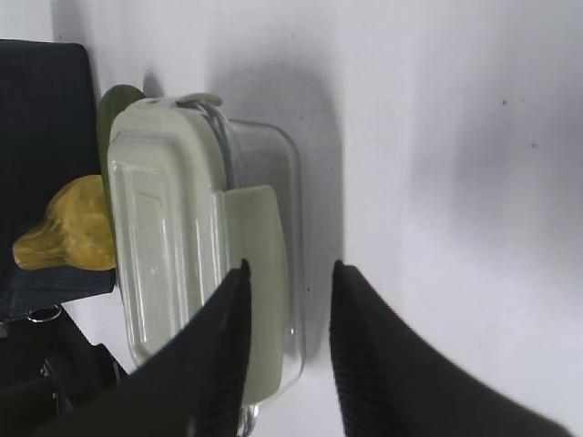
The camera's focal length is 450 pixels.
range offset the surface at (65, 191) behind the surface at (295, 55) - 14.4 centimeters
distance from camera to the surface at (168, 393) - 6.8 centimeters
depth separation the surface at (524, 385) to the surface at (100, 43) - 23.2 centimeters
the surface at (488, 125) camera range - 13.4 centimeters
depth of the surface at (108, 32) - 35.3 centimeters
